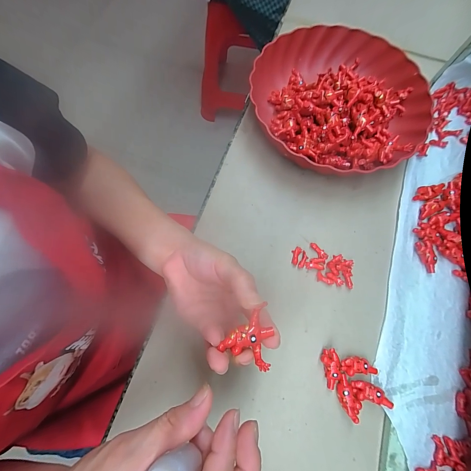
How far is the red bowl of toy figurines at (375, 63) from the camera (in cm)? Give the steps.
Opposite edges: (250, 100), (432, 100)
Actual size: about 26.1 cm
Size in pixels = 432 - 250 = 182 px
Focal length: about 250 px
Depth = focal length * actual size / size in pixels = 250 * 26.1 / 182 = 35.9 cm
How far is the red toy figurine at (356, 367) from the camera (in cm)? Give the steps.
Opposite edges: (341, 371), (376, 368)
Actual size: about 3.8 cm
Size in pixels = sqrt((376 - 341)^2 + (371 - 368)^2) = 35 px
Depth = focal length * actual size / size in pixels = 250 * 3.8 / 35 = 27.1 cm
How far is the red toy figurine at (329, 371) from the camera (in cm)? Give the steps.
Opposite edges: (323, 348), (334, 389)
Actual size: about 4.6 cm
Size in pixels = sqrt((334 - 323)^2 + (389 - 348)^2) = 42 px
Depth = focal length * actual size / size in pixels = 250 * 4.6 / 42 = 27.4 cm
